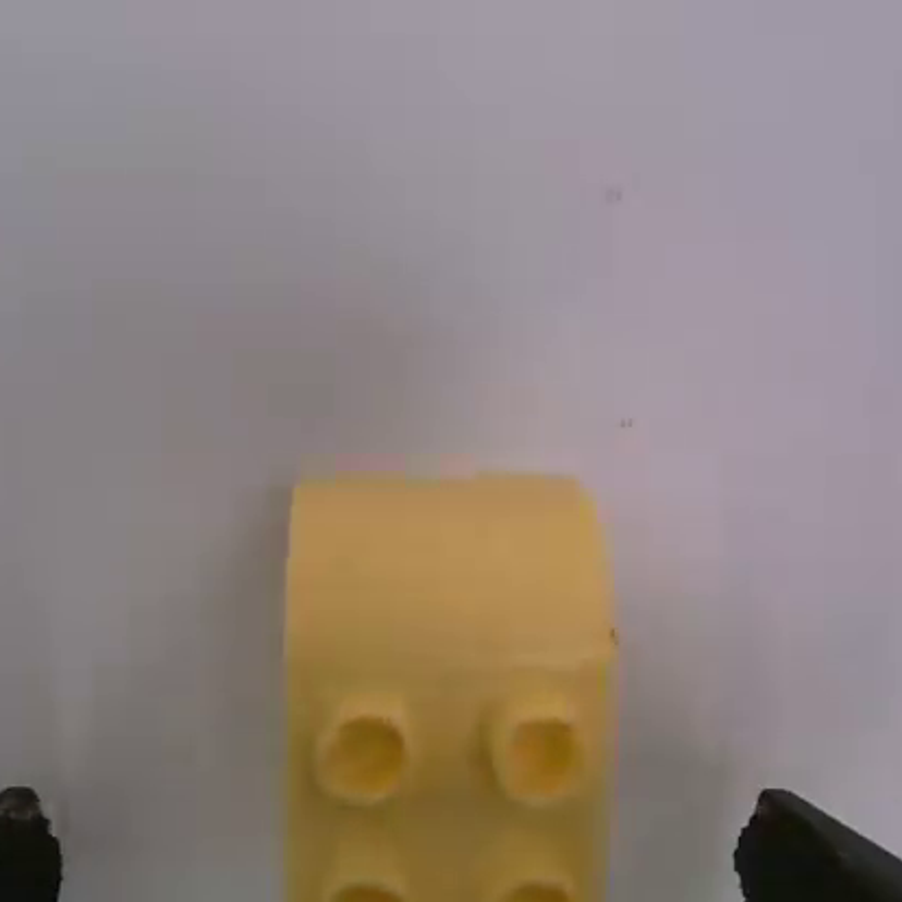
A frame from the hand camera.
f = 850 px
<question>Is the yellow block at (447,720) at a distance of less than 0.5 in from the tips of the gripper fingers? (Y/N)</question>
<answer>N.</answer>
